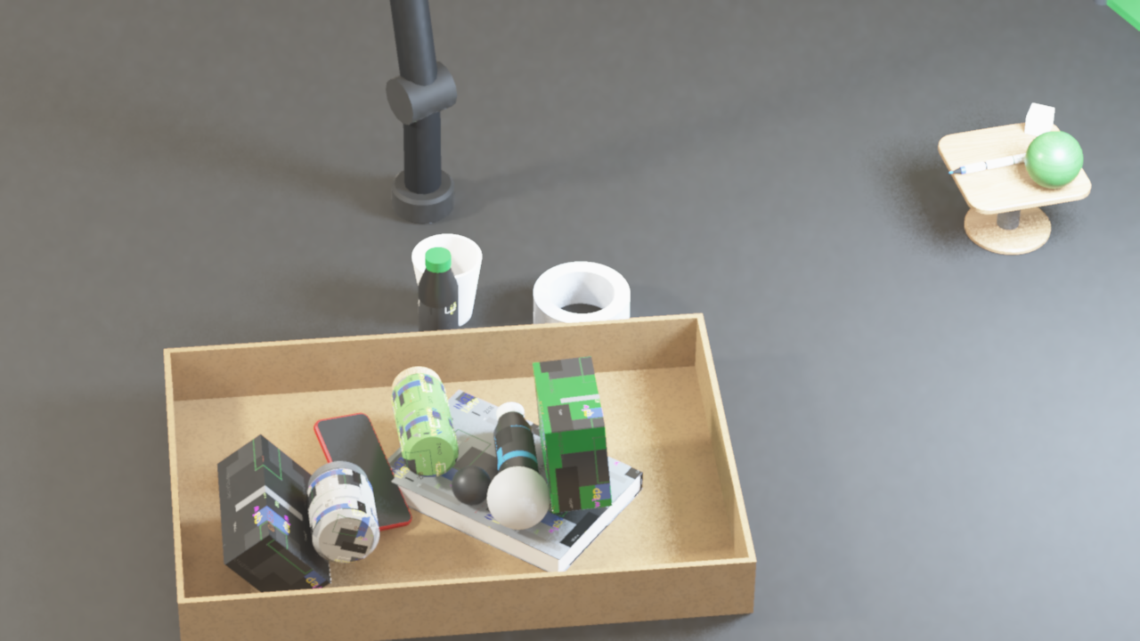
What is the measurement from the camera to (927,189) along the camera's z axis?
4.649 meters

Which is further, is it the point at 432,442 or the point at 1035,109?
the point at 1035,109

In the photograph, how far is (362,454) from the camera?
13.810ft

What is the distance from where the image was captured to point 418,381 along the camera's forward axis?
13.935 ft

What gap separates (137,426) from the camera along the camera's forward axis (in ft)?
14.144

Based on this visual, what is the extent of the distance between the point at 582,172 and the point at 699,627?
30.53 inches

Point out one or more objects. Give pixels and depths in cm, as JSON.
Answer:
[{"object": "phone", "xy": [370, 458], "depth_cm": 421.1}, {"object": "box", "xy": [268, 520], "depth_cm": 402.9}]

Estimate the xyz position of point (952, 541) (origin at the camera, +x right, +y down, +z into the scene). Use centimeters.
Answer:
(41.1, 23.8, 418.8)

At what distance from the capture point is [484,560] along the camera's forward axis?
415.3cm

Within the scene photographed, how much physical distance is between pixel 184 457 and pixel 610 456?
1.531ft

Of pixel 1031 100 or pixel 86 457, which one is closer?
pixel 86 457

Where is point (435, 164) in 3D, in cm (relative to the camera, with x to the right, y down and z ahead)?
(-15.7, -18.3, 455.4)

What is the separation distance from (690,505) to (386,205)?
0.623 meters

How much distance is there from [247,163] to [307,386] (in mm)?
426

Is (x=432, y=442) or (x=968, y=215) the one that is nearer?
(x=432, y=442)

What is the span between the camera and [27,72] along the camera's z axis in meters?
4.802

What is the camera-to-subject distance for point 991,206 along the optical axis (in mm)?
4471

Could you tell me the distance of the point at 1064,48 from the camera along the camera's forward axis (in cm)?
486.6
